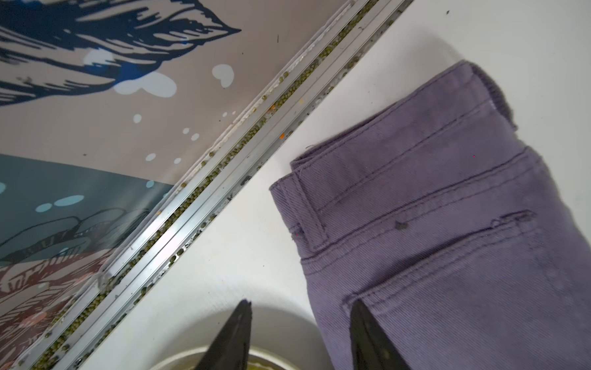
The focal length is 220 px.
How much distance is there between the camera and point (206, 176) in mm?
250

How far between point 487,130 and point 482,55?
0.09m

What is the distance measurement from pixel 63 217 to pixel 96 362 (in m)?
0.12

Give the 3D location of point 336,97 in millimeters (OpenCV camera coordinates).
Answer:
(36, -72, 194)

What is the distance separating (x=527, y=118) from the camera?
178 mm

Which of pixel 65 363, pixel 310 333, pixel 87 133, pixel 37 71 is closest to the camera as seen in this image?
pixel 37 71

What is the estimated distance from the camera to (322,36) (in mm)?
253

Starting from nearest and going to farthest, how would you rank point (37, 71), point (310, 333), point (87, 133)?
1. point (37, 71)
2. point (87, 133)
3. point (310, 333)

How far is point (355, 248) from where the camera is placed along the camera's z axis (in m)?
0.16

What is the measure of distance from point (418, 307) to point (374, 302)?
0.03 metres

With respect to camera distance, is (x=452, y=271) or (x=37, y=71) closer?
(x=37, y=71)

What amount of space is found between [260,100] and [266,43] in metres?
0.06

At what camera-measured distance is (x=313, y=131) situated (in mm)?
193

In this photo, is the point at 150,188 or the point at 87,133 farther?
the point at 150,188

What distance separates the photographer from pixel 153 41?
131 millimetres

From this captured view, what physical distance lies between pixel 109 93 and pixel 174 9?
2.36 inches

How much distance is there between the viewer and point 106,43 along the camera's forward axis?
11.5cm

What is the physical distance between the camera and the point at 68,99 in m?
0.12

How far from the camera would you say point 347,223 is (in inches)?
6.28

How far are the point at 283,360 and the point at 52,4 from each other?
0.21 metres

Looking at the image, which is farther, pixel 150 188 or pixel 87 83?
pixel 150 188

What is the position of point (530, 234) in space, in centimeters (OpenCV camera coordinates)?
(14.6, 2.9, 13.6)

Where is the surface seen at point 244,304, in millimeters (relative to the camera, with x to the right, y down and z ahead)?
(-21, 45, 90)
